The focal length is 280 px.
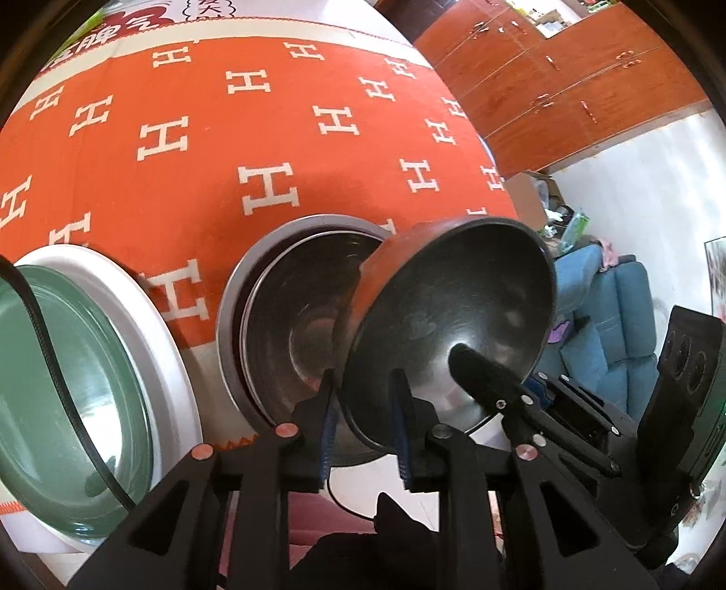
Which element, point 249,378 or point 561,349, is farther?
point 561,349

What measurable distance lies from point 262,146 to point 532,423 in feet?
0.88

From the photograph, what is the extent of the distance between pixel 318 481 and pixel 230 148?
23.9 centimetres

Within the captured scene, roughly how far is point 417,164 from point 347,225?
181mm

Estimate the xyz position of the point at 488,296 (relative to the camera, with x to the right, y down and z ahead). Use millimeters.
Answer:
(70, -6, 143)

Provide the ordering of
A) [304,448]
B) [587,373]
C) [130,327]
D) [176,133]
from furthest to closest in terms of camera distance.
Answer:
[587,373]
[176,133]
[130,327]
[304,448]

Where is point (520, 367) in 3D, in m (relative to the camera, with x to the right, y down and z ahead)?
(0.092, 0.034, 0.140)

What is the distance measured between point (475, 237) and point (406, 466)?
104mm

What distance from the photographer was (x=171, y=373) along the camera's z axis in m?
0.13

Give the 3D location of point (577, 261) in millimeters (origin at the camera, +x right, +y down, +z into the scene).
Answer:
(1015, -219, 1009)

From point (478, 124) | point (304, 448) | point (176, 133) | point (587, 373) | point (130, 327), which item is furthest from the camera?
point (478, 124)

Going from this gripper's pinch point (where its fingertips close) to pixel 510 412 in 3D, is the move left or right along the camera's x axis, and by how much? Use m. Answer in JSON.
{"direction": "right", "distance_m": 0.070}

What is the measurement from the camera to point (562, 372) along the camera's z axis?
1125mm

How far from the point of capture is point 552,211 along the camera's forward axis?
1.21 meters

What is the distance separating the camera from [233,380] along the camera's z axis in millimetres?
125

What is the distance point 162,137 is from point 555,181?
207.3 centimetres

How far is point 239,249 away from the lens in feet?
0.60

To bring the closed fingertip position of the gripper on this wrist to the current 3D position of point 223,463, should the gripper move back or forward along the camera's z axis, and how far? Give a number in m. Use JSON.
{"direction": "back", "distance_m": 0.066}

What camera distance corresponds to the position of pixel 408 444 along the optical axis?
0.07m

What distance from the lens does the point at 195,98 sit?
173 mm

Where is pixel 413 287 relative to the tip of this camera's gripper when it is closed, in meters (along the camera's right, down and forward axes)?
(0.026, -0.045, 0.007)

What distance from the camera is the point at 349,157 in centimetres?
24.4

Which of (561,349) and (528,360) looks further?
(561,349)

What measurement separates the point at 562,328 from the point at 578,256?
375 millimetres

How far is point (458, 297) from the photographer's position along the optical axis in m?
0.14

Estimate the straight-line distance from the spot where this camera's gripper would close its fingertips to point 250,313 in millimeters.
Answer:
65

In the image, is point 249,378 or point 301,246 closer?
point 249,378
